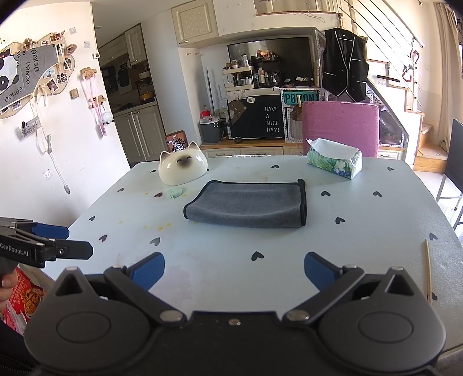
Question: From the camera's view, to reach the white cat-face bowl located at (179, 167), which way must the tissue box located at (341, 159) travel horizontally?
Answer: left

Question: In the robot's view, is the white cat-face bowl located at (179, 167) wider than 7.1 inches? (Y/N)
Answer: N

